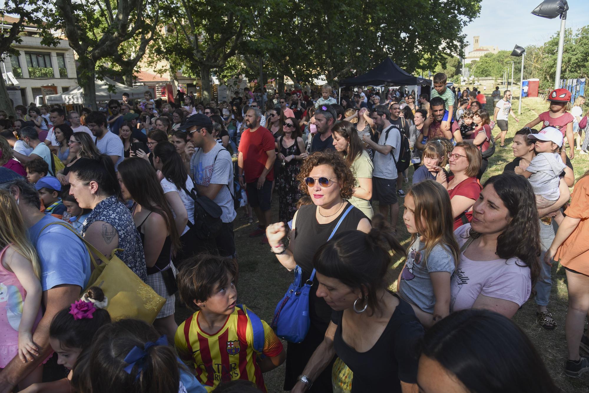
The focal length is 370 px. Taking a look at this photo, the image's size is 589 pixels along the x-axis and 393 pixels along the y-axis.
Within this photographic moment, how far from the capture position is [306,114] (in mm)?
9516

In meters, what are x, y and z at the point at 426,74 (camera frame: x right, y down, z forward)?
(20.31, -18.71, 56.72)

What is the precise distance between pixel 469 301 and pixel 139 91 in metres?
24.7

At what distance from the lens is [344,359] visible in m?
1.70

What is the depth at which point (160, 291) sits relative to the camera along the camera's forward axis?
2.95 meters

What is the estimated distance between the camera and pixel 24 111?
12570 mm

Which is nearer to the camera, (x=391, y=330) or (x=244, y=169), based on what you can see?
(x=391, y=330)

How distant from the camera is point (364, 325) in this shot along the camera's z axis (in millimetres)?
1638

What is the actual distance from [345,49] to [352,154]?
799 inches

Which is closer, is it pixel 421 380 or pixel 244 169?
pixel 421 380

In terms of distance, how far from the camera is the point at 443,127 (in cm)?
623

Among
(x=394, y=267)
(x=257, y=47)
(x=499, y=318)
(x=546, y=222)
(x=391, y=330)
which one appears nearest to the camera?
(x=499, y=318)

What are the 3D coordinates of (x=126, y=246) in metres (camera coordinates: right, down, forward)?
(-1.11, 0.33, 2.46)

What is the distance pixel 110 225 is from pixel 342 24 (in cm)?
2092

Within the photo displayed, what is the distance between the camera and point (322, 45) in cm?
2288

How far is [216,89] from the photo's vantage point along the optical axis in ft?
116

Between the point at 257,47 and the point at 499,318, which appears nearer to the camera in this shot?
the point at 499,318

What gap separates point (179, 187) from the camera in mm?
3576

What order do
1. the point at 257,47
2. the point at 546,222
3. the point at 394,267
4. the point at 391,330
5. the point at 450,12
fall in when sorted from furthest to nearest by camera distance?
1. the point at 450,12
2. the point at 257,47
3. the point at 394,267
4. the point at 546,222
5. the point at 391,330

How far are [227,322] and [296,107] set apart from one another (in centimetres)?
1460

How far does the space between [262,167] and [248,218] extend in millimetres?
1663

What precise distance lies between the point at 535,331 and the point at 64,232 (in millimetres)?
4071

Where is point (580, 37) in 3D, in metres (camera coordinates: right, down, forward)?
(22.89, -12.75, 29.58)
